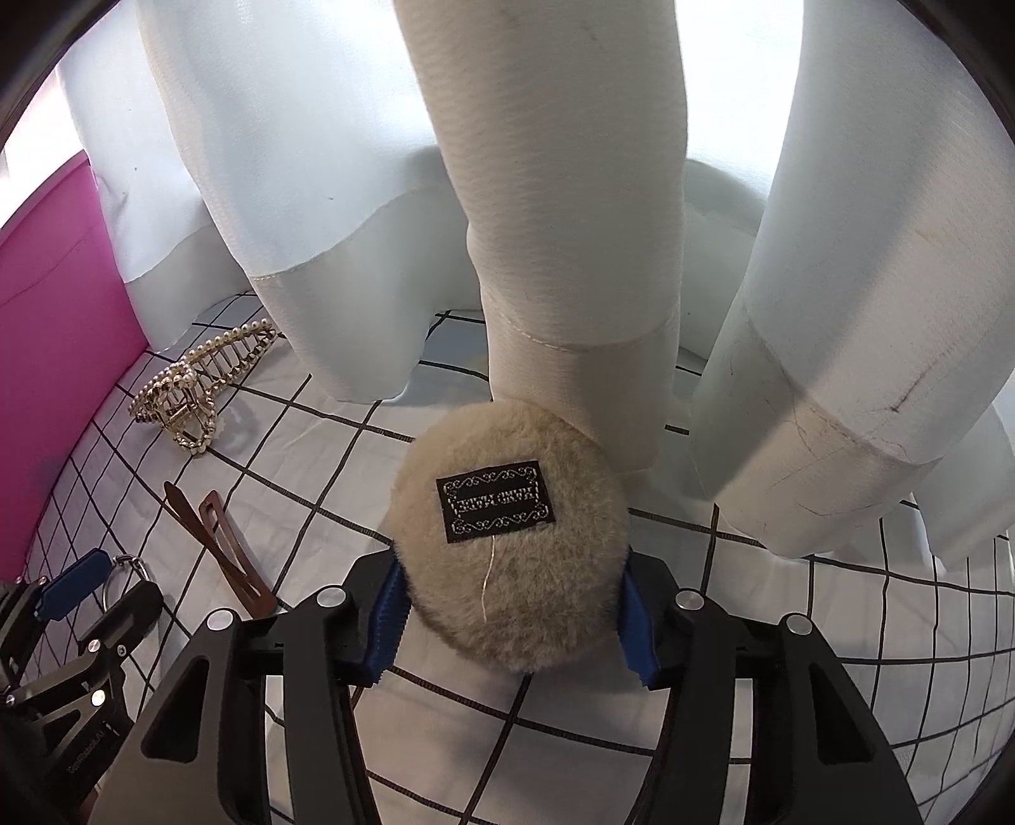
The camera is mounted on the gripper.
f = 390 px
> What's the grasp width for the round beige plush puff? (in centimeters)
5.9 cm
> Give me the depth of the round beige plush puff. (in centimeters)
8.4 cm
